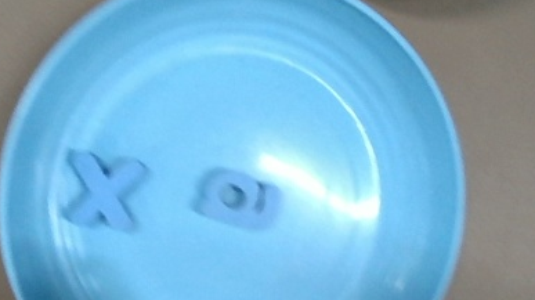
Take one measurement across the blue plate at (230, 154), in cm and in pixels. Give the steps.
Real size ≈ 19.5 cm
Edge pixels: (3, 152), (462, 226)
Size in pixels = √((462 - 3)² + (226 - 152)²) = 465 px
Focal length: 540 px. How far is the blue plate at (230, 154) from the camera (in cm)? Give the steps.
Depth = focal length × real size / size in pixels = 540 × 19.5 / 465 = 22.6 cm
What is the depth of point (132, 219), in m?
0.235
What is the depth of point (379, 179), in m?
0.250
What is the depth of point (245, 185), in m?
0.236
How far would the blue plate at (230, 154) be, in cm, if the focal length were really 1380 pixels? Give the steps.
Depth = focal length × real size / size in pixels = 1380 × 19.5 / 465 = 57.9 cm
